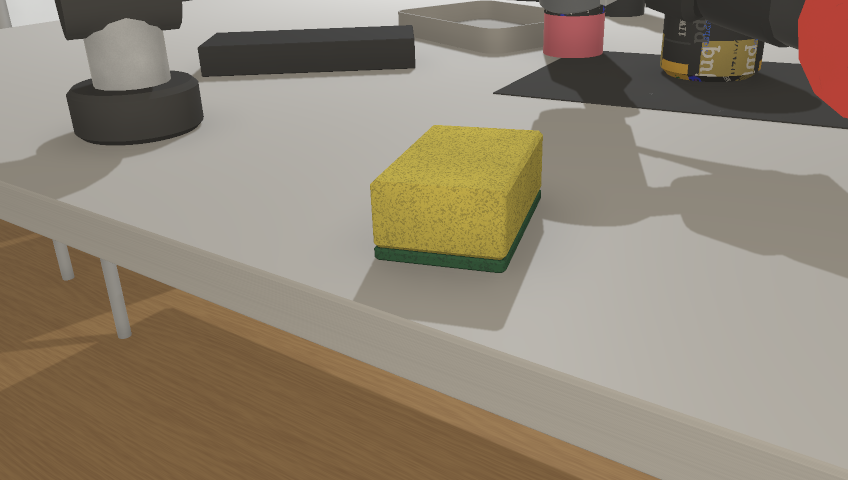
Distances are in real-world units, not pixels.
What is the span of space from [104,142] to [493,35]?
1.359 ft

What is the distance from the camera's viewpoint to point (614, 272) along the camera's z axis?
0.329 meters

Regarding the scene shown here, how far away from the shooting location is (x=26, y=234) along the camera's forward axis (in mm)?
2178

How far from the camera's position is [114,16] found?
1.663 feet

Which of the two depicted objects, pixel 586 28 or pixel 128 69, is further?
pixel 586 28

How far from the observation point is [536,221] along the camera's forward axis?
15.08 inches

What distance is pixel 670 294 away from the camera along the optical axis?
31.0 centimetres

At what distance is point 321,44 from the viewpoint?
722 millimetres

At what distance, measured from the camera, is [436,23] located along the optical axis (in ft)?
2.798

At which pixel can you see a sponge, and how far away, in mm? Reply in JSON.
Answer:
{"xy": [458, 198], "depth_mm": 322}

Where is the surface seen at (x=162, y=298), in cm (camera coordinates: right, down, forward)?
(-61.8, 13.8, 179.5)

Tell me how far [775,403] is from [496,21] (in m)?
0.799

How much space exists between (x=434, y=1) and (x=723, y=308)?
99.2 centimetres

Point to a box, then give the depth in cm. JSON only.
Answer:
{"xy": [308, 51], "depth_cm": 72.4}

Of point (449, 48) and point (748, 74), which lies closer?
point (748, 74)

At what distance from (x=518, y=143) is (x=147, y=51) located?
0.968ft

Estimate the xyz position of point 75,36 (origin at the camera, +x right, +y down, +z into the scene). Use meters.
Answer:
(-0.236, -0.138, 0.513)

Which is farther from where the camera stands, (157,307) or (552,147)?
(157,307)

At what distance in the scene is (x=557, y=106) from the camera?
58.7 centimetres
